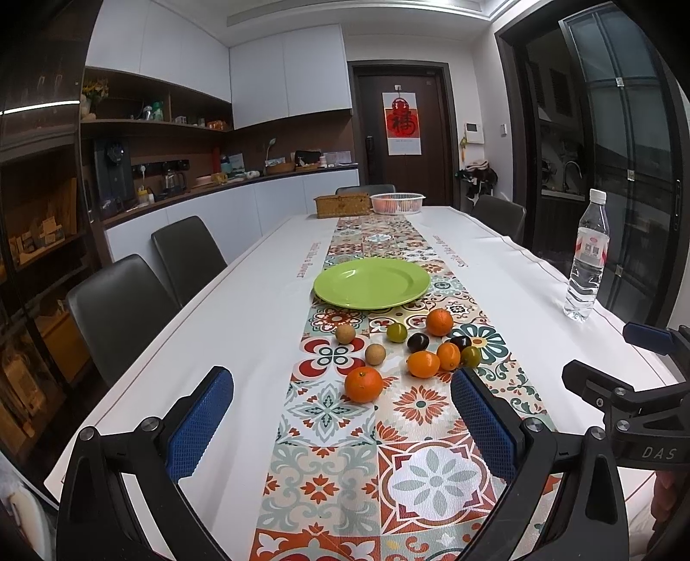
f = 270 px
1. Depth ordering question: the point at x=476, y=186 in front of the point at x=337, y=448 relative to the camera? (yes/no)
no
2. Depth ordering question: the point at x=394, y=516 in front of the point at x=462, y=241 relative to the camera? (yes/no)
yes
3. Depth ordering question: the point at x=442, y=184 in front of the point at x=410, y=516 relative to the camera? (yes/no)
no
4. Find the depth of the point at x=488, y=434. I need it in inches.
2.8 inches from the camera.
5. Estimate the real-world distance between the point at x=337, y=448 and the point at x=410, y=516. I need it in inches.
Straight line: 3.8 inches.
6. How far off is the point at x=476, y=186 from the point at x=462, y=241? I need it in inches.
That's roughly 64.8 inches.
